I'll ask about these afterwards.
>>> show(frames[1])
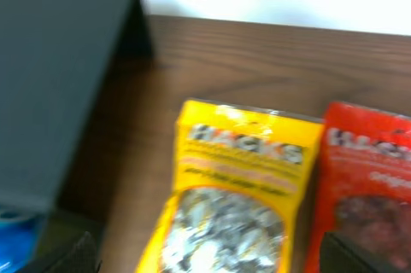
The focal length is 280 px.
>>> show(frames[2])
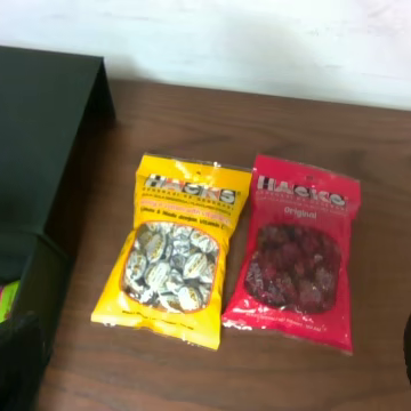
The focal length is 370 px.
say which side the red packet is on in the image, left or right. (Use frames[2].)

right

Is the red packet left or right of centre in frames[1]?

right

